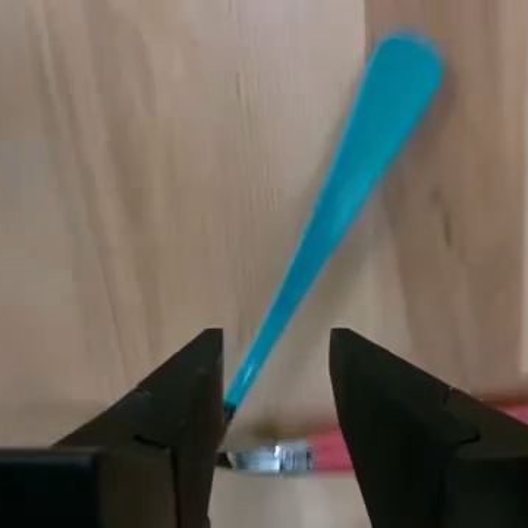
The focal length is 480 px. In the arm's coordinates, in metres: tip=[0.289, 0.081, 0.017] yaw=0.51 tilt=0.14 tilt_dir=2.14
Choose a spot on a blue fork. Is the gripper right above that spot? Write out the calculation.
Blue fork: at (339, 220)
Going straight down, the gripper lands at: (275, 313)
Gap right in the picture ≈ 0.017 m
Gap up in the picture ≈ 0.027 m
Picture right, in the arm's axes = (cos(yaw), sin(yaw)) = (cos(0.51), sin(0.51)) = (0.873, 0.488)
Picture up, in the arm's axes = (-sin(yaw), cos(yaw)) = (-0.488, 0.873)
Move = gap right · picture right + gap up · picture up = 0.017 · (0.873, 0.488) + 0.027 · (-0.488, 0.873) = (0.002, 0.032) m
Goal = tip + move = (0.289, 0.081) + (0.002, 0.032) = (0.291, 0.113) m
Distance to move = √(0.002² + 0.032²) = 0.032 m
Lined up (within 0.02 m)? 0.032 ≥ 0.02, so no
